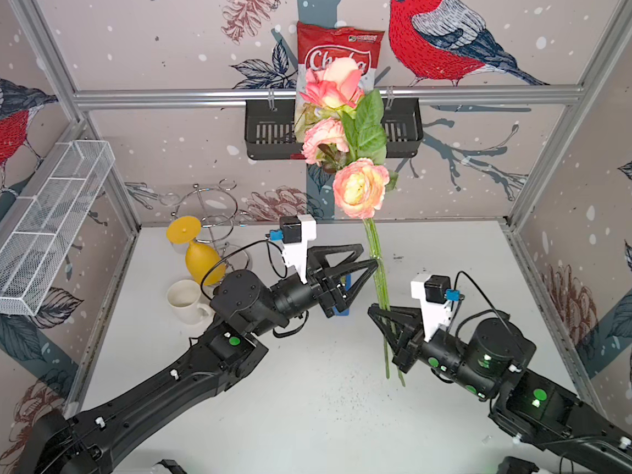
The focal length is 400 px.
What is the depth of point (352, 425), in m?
0.85
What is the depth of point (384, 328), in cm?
63.2
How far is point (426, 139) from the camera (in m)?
1.08
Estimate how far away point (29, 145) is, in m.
0.83
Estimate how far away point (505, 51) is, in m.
0.90
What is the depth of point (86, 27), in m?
0.84
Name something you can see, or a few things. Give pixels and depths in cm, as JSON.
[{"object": "white ceramic mug", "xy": [183, 297], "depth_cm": 98.4}]
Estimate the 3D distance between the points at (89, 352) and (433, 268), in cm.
93.9
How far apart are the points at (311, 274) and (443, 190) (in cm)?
78.3
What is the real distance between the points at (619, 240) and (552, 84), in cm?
39.8
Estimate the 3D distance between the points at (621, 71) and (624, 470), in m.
0.85
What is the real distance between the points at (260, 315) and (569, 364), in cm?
84.1
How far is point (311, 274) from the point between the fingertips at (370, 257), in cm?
9.6
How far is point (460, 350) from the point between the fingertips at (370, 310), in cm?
14.6
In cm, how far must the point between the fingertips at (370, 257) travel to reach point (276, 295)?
15.1
